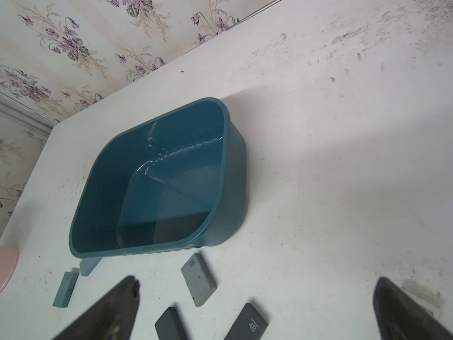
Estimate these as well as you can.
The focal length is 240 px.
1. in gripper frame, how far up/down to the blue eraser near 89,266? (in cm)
20.9 cm down
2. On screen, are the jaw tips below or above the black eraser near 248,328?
above
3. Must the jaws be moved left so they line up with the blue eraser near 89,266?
yes
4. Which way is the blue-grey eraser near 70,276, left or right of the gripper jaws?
left
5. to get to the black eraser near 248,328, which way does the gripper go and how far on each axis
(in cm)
0.4 cm to the left, 13.6 cm down and 6.2 cm forward
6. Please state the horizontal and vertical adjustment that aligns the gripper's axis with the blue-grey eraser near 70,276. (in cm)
28.3 cm to the left and 23.1 cm down
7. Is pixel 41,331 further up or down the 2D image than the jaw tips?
down
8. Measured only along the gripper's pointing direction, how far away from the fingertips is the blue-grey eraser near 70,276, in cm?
around 18.4 cm
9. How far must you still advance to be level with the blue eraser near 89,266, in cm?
around 18.3 cm
